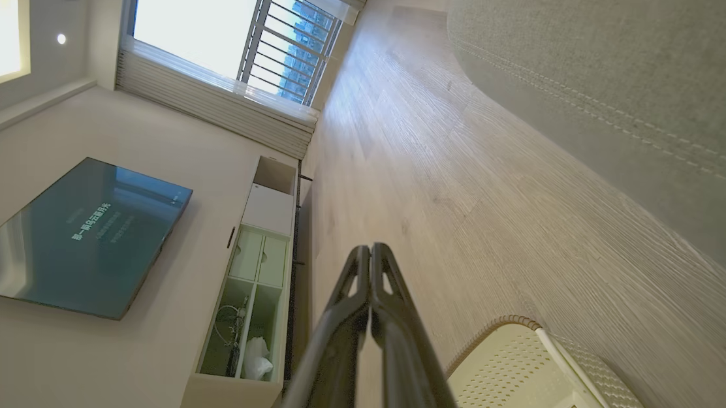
The depth of the low cabinet at <251, 287> is 5.5 feet.
The distance between the lens and the TV at <68, 241> is 5.5 feet.
The distance from the basket at <505, 371> to the TV at <68, 241> is 6.9 feet.
By my estimate, the spot at <29, 229> is 5.3 feet from the camera.
The distance between the lens and the spot at <162, 10> is 10.0 feet.
